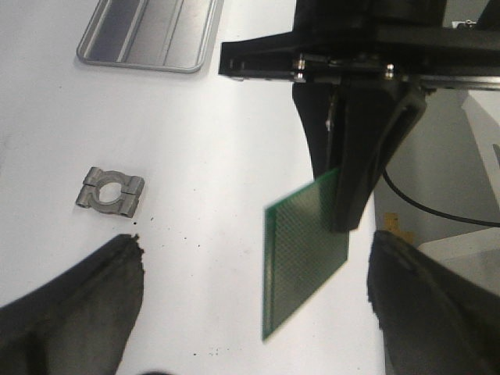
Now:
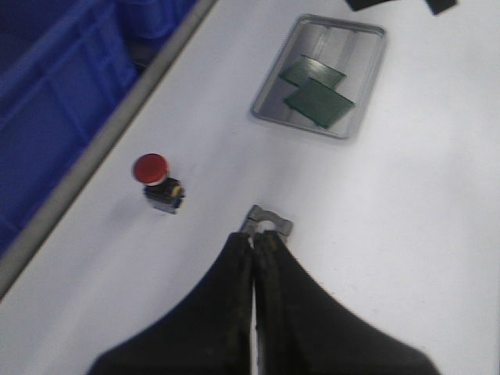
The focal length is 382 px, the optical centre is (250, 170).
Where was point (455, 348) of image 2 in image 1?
hidden
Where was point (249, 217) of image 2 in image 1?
[87, 183]
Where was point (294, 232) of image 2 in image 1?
[146, 188]
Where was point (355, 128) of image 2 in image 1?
[204, 58]
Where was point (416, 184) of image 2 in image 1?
[275, 108]
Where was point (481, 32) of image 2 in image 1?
out of view
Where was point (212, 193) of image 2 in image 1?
[36, 164]
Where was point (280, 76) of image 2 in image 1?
[111, 10]
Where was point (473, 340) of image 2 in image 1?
[351, 257]
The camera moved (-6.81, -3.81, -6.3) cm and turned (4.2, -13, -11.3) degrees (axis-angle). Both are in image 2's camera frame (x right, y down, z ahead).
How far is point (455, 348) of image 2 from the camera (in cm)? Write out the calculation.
Match in image 1: hidden, so can't triangulate
Depth by eye ≈ 35.1 cm
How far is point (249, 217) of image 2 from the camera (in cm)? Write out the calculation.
Match in image 1: (87, 183)
Lens distortion: small
Corrected for the turn = (87, 183) rotated by (-4.2, 13, 11.3) degrees = (179, 187)
Disparity in x = 179 - 249 = -70 px
Pixels from centre = 179 - 250 = -71 px
Depth = (focal length * move right - pixels from centre * move ahead) / disparity = (382 * (-6.81) - (-71) * (-6.3)) / (-70) = (-2601.42 - 447.3) / (-70) = -3048.72 / (-70) = 43.6 cm
